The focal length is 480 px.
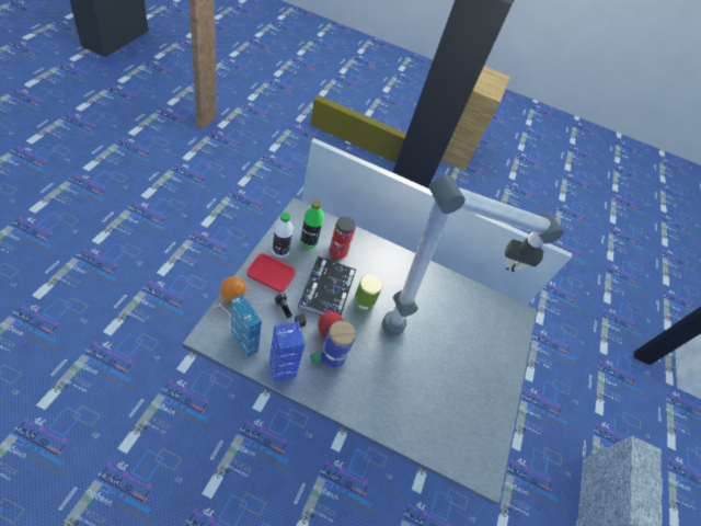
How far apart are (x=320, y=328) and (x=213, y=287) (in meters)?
1.063

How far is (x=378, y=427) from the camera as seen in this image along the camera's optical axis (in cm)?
132.7

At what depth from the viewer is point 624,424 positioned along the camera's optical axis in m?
2.321

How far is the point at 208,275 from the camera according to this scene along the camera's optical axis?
7.712 ft

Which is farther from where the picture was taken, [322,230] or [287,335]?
[322,230]

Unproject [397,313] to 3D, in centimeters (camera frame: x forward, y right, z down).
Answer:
(144.7, 14.1, 15.4)

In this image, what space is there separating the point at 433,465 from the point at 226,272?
146.3 centimetres

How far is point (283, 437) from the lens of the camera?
1.962 meters

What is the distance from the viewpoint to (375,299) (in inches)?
59.03

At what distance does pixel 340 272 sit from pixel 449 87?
1.275 m

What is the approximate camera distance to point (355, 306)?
1546mm

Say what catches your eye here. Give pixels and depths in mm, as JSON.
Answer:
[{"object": "book", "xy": [326, 287], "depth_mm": 1541}, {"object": "jar", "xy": [337, 343], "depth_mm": 1294}, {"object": "box", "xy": [286, 351], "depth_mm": 1208}]

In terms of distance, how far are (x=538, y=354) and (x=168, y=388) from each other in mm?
1790

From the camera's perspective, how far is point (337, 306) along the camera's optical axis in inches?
59.34

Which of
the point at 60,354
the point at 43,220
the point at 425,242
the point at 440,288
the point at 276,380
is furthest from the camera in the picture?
the point at 43,220

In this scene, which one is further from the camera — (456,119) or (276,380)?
(456,119)

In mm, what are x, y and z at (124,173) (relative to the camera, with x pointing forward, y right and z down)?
(2630, -1243, -490)

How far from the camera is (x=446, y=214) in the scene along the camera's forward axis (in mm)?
1070
